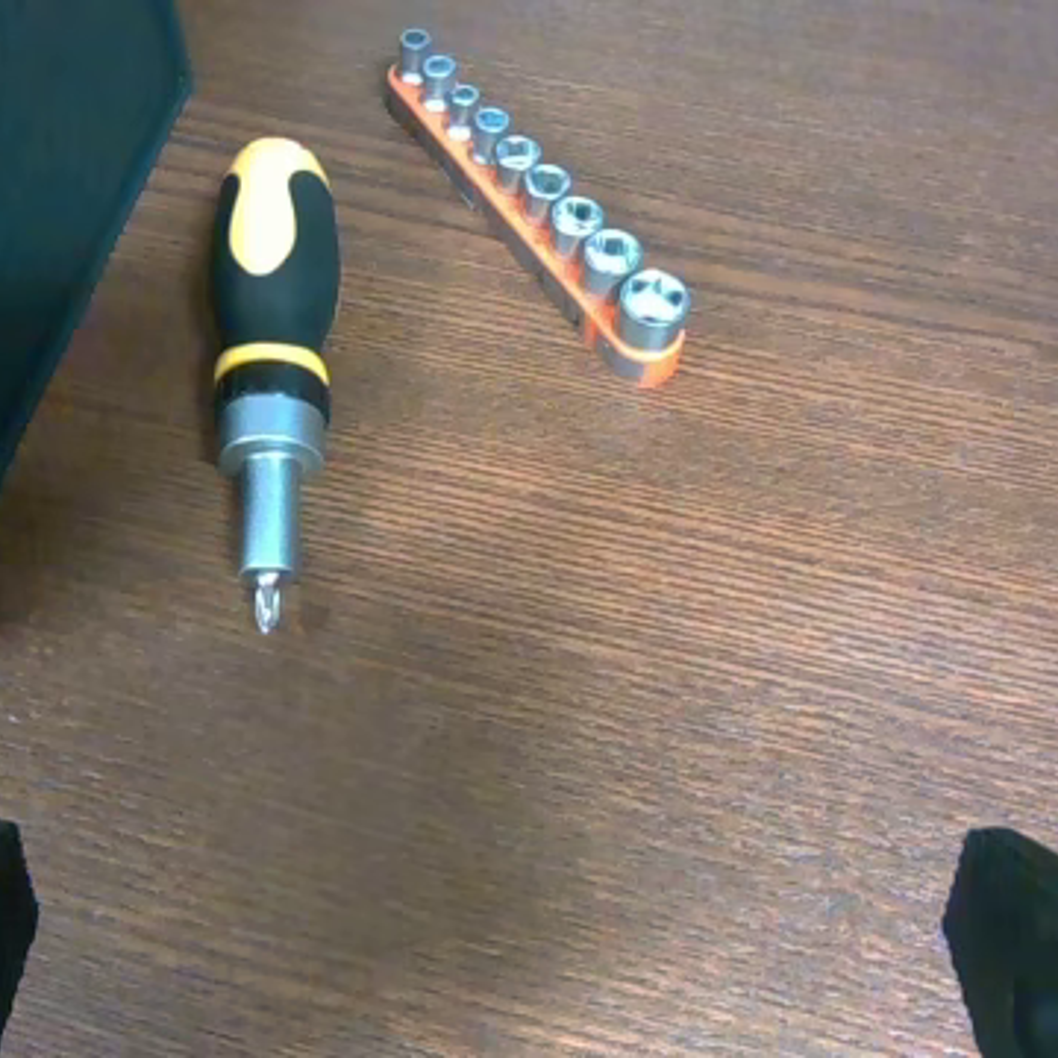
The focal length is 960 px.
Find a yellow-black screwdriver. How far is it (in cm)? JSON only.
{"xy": [271, 324], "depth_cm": 20.1}
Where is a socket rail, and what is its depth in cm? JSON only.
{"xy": [536, 195], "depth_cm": 23.6}
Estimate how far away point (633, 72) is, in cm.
28.6
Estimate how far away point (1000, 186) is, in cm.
26.8
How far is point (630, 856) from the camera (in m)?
0.179
